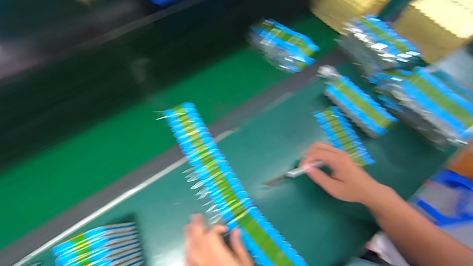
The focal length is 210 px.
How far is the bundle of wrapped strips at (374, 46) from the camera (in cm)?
55.1
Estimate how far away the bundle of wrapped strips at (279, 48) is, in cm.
58.3
